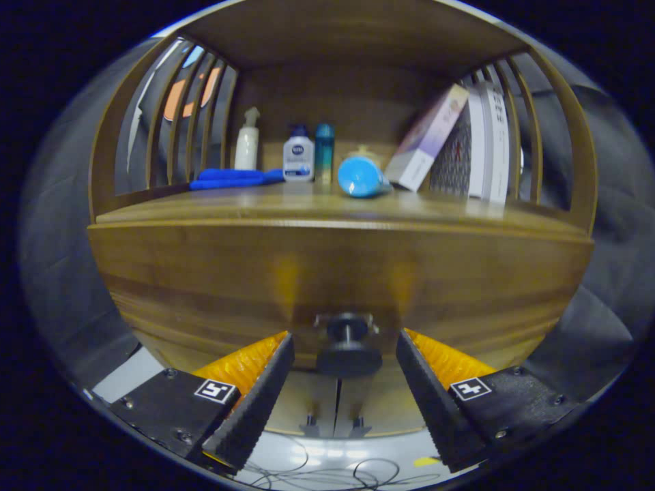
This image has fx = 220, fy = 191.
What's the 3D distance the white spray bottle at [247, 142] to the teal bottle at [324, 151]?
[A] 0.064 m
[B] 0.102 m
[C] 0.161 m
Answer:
[C] 0.161 m
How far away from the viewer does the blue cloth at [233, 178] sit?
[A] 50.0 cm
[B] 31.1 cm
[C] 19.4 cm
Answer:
[B] 31.1 cm
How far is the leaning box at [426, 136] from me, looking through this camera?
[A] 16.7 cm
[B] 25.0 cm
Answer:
[B] 25.0 cm
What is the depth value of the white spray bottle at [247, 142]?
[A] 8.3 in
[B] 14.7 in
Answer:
[B] 14.7 in
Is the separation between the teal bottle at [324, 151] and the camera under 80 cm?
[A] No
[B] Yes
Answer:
[B] Yes
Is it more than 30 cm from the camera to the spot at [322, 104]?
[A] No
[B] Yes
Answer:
[B] Yes
